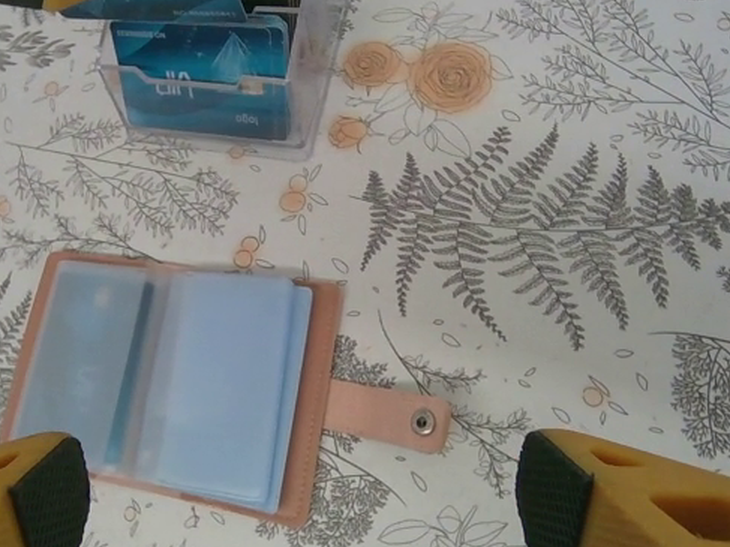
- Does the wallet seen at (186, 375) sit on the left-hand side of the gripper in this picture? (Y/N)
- Y.
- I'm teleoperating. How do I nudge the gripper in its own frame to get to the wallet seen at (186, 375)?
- 0.052 m left / 0.099 m down / 0.146 m forward.
